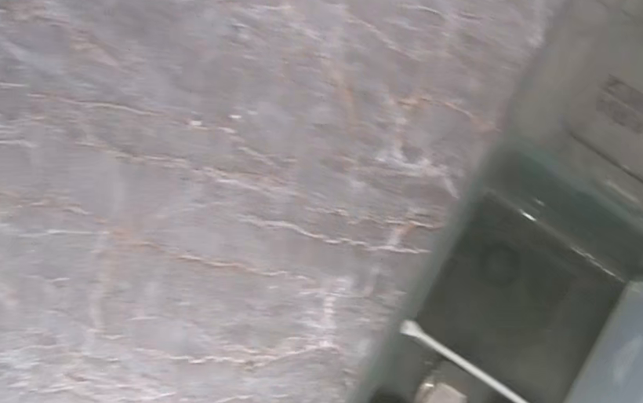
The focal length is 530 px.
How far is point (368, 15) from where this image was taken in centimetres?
22.3

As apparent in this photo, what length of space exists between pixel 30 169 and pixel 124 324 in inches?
2.62

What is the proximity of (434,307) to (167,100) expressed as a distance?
0.423ft

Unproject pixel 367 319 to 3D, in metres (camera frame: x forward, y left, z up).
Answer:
(0.203, -0.019, -0.043)

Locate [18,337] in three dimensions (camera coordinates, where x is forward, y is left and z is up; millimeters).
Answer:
(212, 115, -50)

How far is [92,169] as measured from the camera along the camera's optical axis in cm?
22.1

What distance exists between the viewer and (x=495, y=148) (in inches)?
8.27

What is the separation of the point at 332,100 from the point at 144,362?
0.393 ft

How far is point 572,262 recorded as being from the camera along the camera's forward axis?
198 mm

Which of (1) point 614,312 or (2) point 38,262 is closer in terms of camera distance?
(1) point 614,312

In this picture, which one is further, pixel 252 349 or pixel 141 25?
pixel 141 25

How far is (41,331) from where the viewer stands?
0.212m

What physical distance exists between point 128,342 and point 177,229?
0.045 meters

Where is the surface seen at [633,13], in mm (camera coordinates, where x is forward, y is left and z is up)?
(214, -127, 70)

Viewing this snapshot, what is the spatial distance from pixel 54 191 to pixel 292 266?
0.315 ft

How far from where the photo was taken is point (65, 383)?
0.683ft

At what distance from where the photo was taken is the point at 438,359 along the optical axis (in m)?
0.196

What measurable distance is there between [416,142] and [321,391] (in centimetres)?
9.8

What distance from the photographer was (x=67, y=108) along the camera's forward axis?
0.226m

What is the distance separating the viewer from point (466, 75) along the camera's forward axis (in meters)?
0.216
